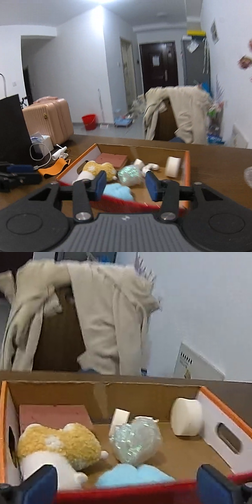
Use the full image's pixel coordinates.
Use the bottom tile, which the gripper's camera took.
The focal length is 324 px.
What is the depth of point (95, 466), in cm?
41.3
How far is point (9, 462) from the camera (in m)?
0.309
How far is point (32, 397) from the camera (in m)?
0.457
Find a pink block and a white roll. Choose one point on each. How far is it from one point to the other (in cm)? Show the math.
Pink block: at (54, 415), depth ≈ 44.8 cm
White roll: at (187, 416), depth ≈ 49.2 cm
Offset in the image plane ≈ 19.5 cm
Depth offset = 49.2 − 44.8 = 4.4 cm
Distance = √(offset in the image plane² + depth offset²) = √(19.5² + 4.4²) = 20.0 cm
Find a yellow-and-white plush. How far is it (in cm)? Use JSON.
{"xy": [60, 444], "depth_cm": 35.7}
